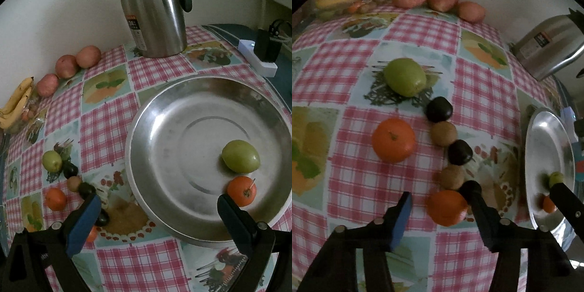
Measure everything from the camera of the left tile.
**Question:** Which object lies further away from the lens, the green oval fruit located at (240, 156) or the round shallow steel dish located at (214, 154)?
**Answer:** The round shallow steel dish.

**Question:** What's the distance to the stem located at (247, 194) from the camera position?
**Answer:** ~4.7in.

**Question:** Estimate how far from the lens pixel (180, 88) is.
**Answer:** ~7.9in.

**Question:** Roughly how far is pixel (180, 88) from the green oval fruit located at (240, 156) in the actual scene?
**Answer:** ~5.1in.

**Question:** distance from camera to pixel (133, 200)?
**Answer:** ~7.2in.

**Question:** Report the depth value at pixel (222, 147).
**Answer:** ~7.0in.

